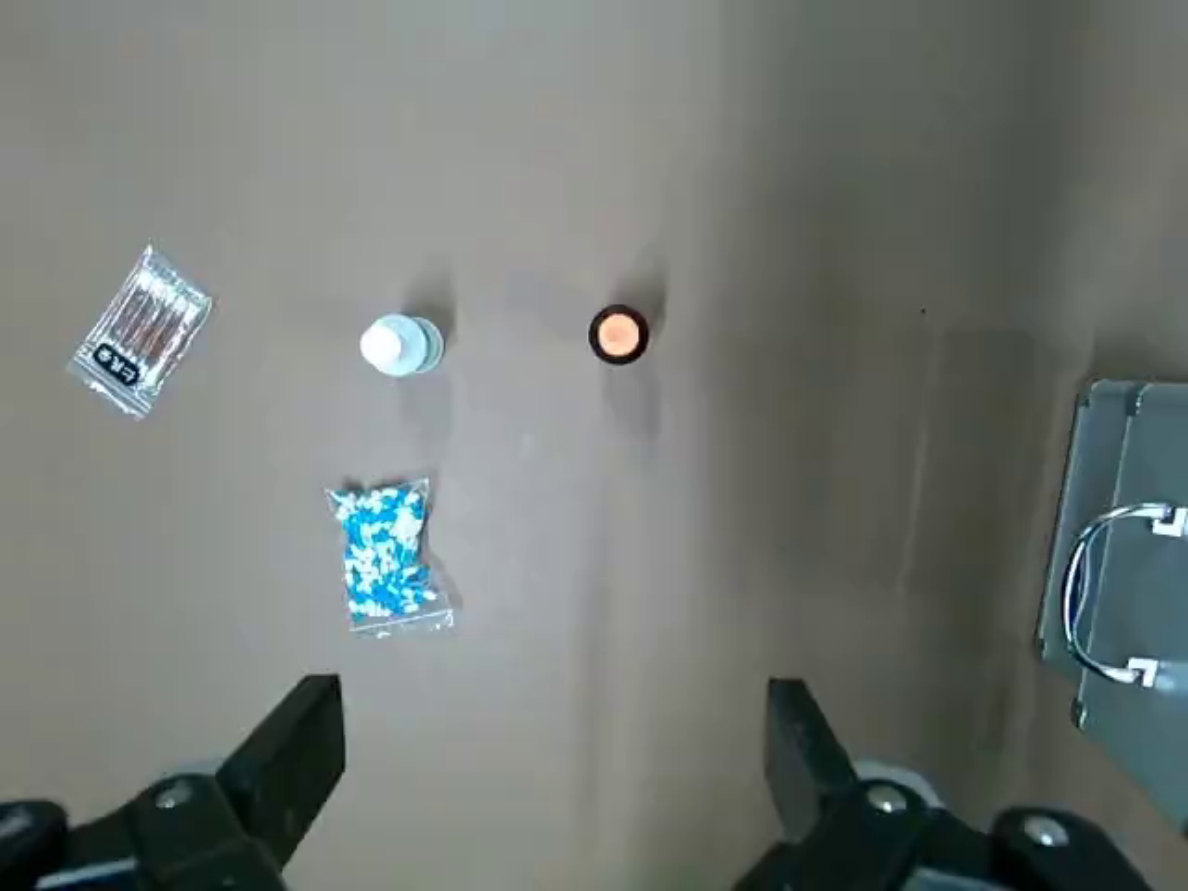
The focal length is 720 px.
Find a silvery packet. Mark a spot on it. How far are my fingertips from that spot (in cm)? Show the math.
Where the fingertips would meet: at (559, 689), depth ~ 15.6 cm
Silvery packet: at (142, 335), depth ~ 60.8 cm
Ahead = object depth - fingertip depth = 60.8 - 15.6 = 45.2 cm
Right of the fingertips ~ -37.9 cm
Down from the fingertips ~ -15.4 cm
Total distance = sqrt(ahead**2 + right**2 + down**2) = sqrt(45.2**2 + (-37.9)**2 + (-15.4)**2) = 61.0 cm
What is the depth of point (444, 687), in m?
0.652
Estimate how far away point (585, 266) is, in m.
0.592
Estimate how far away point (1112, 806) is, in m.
0.658
